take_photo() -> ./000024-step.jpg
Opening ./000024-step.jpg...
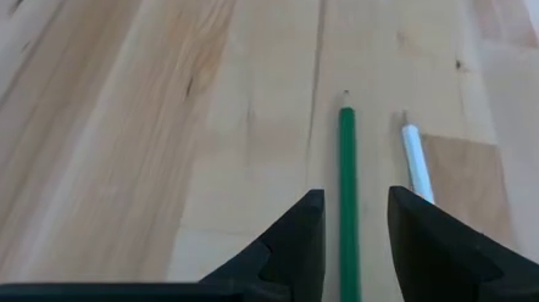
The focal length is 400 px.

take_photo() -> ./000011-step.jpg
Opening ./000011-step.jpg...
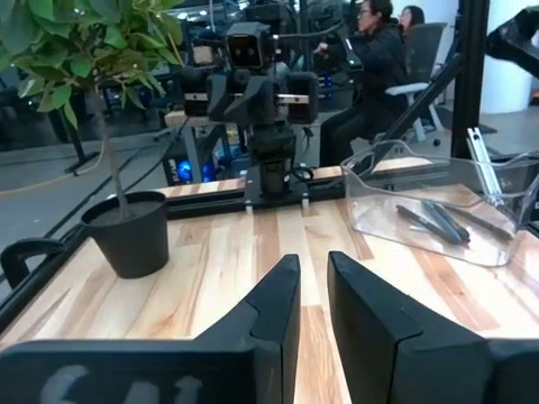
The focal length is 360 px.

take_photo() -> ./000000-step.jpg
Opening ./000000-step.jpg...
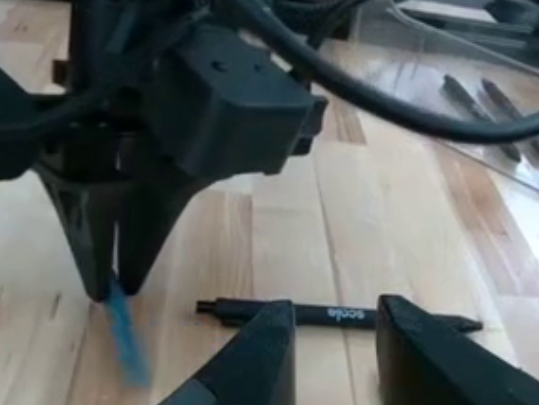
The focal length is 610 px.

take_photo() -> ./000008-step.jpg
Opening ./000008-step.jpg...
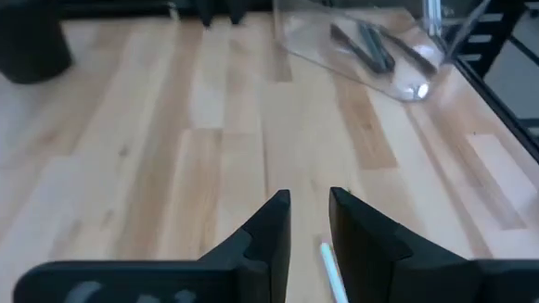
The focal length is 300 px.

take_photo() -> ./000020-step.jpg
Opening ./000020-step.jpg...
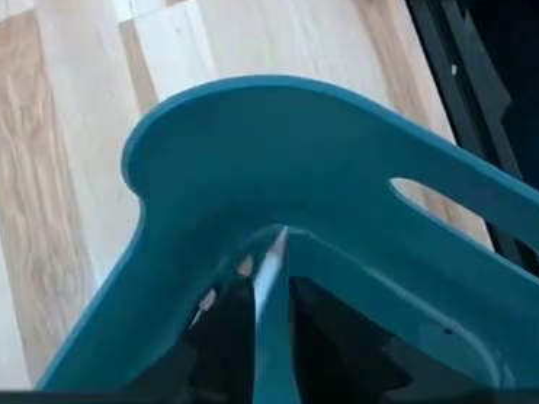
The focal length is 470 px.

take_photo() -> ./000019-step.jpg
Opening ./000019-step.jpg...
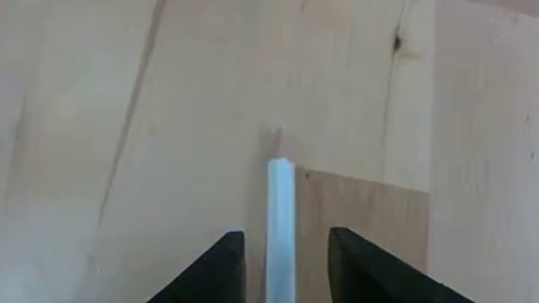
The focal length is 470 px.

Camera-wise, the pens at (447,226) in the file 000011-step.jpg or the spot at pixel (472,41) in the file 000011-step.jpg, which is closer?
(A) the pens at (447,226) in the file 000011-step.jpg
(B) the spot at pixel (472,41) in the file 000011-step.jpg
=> (A)
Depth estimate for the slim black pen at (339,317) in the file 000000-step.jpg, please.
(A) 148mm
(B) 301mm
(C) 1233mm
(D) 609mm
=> (B)
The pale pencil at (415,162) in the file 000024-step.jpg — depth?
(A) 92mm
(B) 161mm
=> (B)
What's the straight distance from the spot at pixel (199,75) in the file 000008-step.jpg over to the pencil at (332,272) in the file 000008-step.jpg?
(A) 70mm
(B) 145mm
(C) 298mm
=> (C)
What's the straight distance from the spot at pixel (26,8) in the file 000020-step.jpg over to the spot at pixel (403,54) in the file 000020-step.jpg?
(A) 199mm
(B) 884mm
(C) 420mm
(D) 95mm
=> (A)
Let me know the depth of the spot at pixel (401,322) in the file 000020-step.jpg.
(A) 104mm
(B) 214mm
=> (B)
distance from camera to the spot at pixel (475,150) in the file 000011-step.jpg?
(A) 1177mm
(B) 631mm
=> (B)
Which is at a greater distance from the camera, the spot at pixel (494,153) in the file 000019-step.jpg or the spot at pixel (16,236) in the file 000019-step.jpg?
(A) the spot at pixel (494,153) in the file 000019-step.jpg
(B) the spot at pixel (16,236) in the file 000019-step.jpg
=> (A)
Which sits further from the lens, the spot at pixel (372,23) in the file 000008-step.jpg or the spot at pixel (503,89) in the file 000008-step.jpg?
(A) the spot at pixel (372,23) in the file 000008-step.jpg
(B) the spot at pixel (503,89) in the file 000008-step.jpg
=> (B)
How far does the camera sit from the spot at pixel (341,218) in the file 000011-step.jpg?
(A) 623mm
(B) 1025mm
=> (A)
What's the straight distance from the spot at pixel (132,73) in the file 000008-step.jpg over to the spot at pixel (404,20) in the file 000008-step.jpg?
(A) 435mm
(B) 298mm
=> (A)
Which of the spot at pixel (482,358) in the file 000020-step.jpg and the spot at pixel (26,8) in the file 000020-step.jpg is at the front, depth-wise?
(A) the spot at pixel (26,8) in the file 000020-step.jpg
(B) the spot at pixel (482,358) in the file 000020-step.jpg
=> (B)
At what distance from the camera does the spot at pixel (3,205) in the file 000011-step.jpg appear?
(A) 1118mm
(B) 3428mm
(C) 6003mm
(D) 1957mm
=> (B)
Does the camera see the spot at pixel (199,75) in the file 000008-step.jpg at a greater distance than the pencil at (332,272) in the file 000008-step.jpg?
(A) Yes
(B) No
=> (A)
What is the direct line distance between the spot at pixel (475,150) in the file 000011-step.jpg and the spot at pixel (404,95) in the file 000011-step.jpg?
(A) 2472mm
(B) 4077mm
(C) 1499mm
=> (C)
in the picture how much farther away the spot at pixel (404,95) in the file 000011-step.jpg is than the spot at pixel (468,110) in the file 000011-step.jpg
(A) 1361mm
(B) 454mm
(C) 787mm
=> (A)
